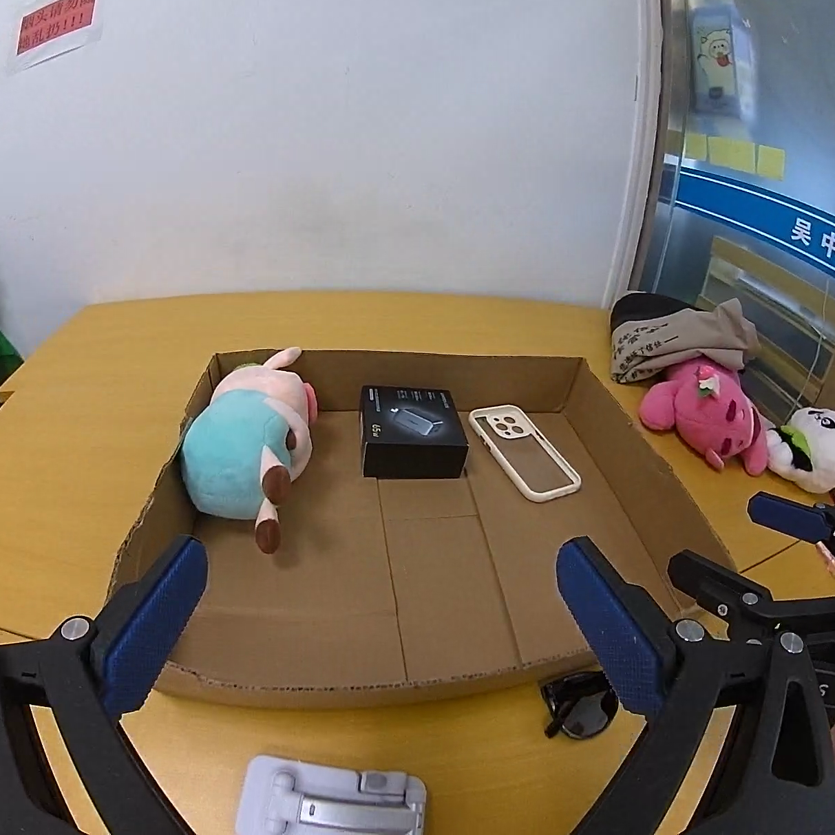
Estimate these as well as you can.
the plush pig located at (x=244, y=451) observed depth (inches)	12.0
the black charger box observed depth (inches)	16.0
the pink plush observed depth (inches)	18.2
the black charger box width (inches)	4.1
